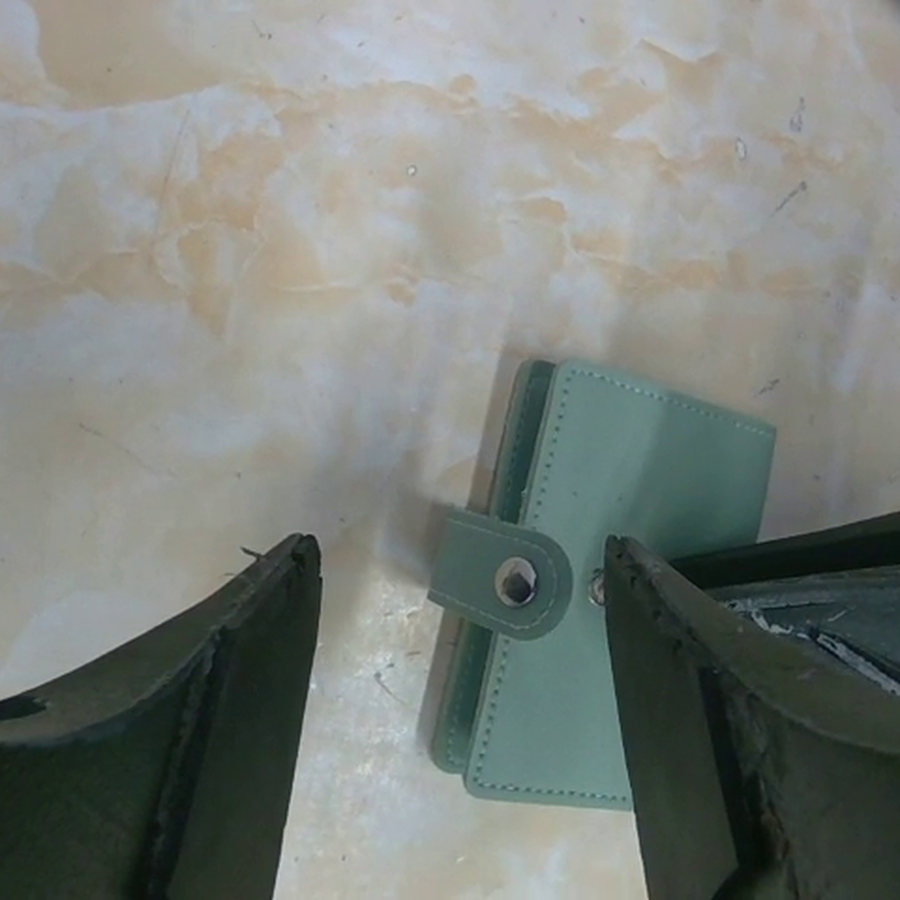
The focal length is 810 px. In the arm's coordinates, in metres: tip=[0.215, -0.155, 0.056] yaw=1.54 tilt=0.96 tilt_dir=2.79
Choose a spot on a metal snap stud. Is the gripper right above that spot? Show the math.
Metal snap stud: pixel (514, 572)
Where the gripper would land: (378, 536)
Error right in the image ≈ 0.018 m
Error up in the image ≈ -0.005 m
Image right, in the arm's axes = (cos(yaw), sin(yaw)) = (cos(1.54), sin(1.54)) = (0.031, 1.000)
Image up, in the arm's axes = (-sin(yaw), cos(yaw)) = (-1.000, 0.031)
Move = error right × image right + error up × image up = 0.018 × (0.031, 1.000) + (-0.005) × (-1.000, 0.031) = (0.006, 0.018) m
Goal = tip + move = (0.215, -0.155) + (0.006, 0.018) = (0.221, -0.137) m
Length of the move = √(0.006² + 0.018²) = 0.019 m
Lined up (within 0.02 m)? 0.019 < 0.02, so yes
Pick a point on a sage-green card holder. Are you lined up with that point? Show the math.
Sage-green card holder: pixel (630, 460)
Where the gripper would land: (378, 536)
Error right in the image ≈ 0.058 m
Error up in the image ≈ 0.019 m
Image right, in the arm's axes = (cos(yaw), sin(yaw)) = (cos(1.54), sin(1.54)) = (0.031, 1.000)
Image up, in the arm's axes = (-sin(yaw), cos(yaw)) = (-1.000, 0.031)
Move = error right × image right + error up × image up = 0.058 × (0.031, 1.000) + 0.019 × (-1.000, 0.031) = (-0.017, 0.059) m
Goal = tip + move = (0.215, -0.155) + (-0.017, 0.059) = (0.198, -0.096) m
Length of the move = √((-0.017)² + 0.059²) = 0.061 m
Lined up (within 0.02 m)? 0.061 ≥ 0.02, so no
